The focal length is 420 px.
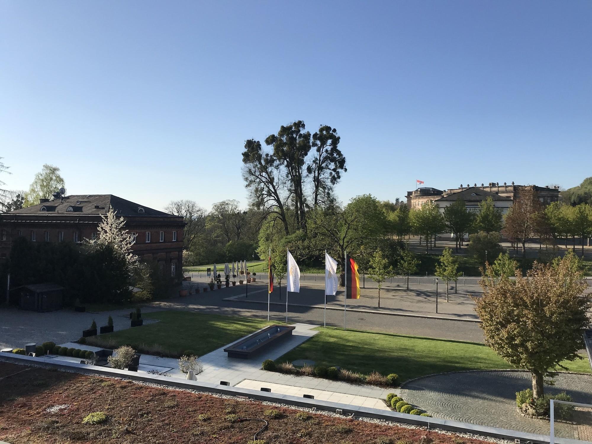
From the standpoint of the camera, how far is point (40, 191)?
2813 inches

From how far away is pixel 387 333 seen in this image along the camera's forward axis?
1038 inches

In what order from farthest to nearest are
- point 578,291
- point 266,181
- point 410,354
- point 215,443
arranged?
point 266,181, point 410,354, point 578,291, point 215,443

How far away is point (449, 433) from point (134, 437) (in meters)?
8.54

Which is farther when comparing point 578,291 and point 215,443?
point 578,291

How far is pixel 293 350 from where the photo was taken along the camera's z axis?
73.1ft

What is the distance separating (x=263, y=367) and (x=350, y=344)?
6.08 meters

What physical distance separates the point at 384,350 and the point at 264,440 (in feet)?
40.7

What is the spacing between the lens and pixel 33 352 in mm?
19312

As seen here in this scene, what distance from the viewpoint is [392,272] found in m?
40.4

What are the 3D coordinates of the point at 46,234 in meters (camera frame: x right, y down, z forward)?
(-26.85, 1.35, 45.53)

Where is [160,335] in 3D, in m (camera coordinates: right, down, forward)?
(-7.88, 6.62, 24.66)

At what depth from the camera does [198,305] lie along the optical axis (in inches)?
1432

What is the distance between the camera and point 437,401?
15469 mm

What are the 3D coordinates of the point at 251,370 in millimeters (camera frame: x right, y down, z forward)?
(-2002, 6683, 19047)

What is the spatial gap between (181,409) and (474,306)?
28.8m

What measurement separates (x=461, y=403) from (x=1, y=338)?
2366cm

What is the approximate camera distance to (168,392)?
1463 cm

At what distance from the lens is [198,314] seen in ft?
104

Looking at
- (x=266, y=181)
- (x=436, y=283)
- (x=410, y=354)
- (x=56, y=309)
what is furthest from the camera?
(x=266, y=181)

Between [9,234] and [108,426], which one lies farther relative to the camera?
[9,234]

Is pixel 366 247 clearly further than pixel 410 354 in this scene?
Yes

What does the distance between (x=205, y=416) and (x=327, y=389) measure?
230 inches
